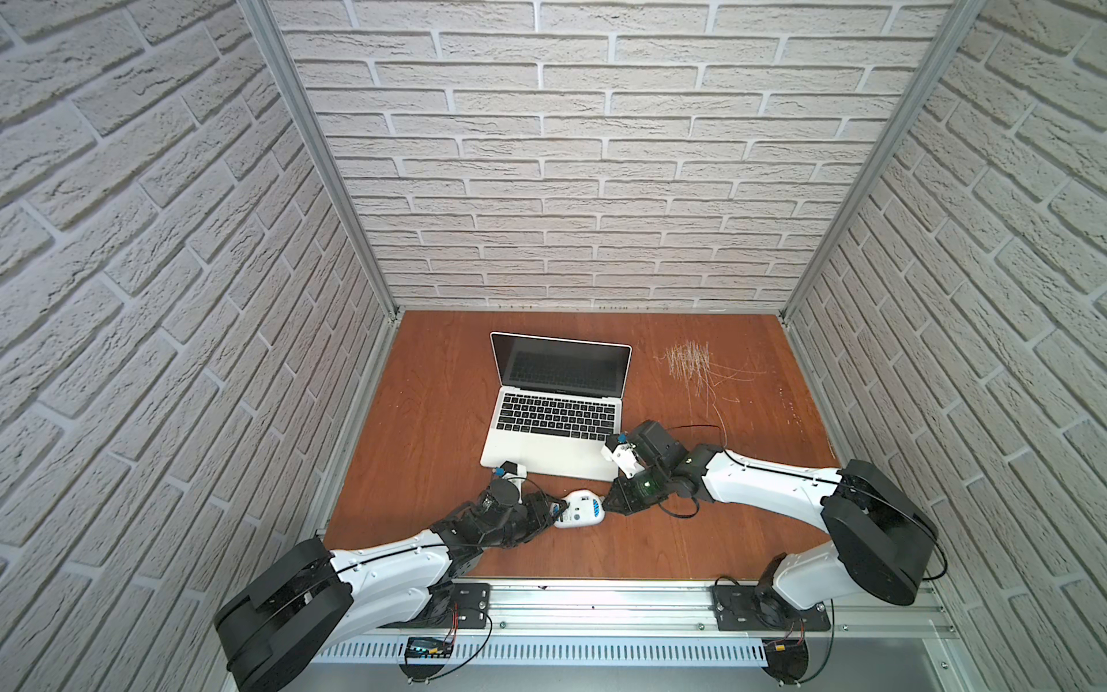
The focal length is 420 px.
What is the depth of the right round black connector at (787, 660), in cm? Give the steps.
Physical size ≈ 7.4 cm
Edges: (765, 660), (809, 660)
Size in the image = 809 - 765 = 44 px
Depth = focal length · physical size / size in the image = 420 · 7.4 / 44 = 70.6 cm
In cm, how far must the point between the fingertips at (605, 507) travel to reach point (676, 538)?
15.4
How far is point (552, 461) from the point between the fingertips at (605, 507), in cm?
16.4
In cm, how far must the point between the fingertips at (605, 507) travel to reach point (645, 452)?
19.5
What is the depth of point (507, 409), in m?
1.008
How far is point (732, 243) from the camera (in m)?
1.092
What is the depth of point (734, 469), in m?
0.586
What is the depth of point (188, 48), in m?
0.590
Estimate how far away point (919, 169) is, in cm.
80.8
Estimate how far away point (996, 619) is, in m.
0.664
